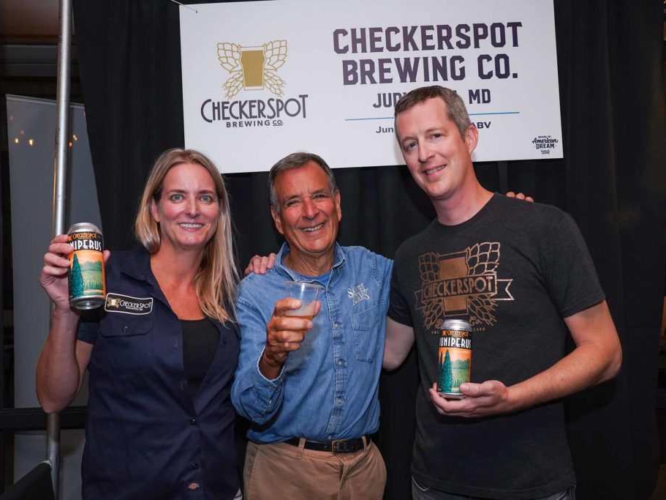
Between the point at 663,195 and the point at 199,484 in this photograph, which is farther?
the point at 663,195

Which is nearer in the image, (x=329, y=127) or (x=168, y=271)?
(x=168, y=271)

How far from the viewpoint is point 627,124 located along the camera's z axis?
2573 mm

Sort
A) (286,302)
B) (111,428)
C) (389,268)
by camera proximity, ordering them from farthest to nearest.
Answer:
(389,268)
(111,428)
(286,302)

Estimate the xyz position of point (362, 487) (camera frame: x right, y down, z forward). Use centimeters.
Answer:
(10, 81, 204)

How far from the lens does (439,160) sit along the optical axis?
187 cm

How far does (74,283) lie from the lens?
1615mm

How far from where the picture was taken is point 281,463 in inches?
79.3

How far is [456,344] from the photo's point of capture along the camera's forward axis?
1.55m

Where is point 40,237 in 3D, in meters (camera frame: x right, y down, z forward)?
(-1.29, -0.05, 2.64)

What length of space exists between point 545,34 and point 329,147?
3.28ft

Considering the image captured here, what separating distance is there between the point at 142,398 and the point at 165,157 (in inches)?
31.6

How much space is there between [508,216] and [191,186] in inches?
40.5

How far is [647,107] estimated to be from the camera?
254cm

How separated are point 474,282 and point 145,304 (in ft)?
3.36

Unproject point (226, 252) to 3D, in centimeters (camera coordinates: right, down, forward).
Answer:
(-38, 1, 213)

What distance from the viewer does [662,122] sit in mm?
2533

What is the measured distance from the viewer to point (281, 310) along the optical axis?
1530mm

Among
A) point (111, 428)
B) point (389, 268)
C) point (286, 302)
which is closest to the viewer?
point (286, 302)

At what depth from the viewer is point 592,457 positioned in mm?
2480

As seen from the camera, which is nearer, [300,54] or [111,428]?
[111,428]

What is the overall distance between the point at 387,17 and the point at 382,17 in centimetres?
2

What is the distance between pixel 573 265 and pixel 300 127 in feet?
4.06
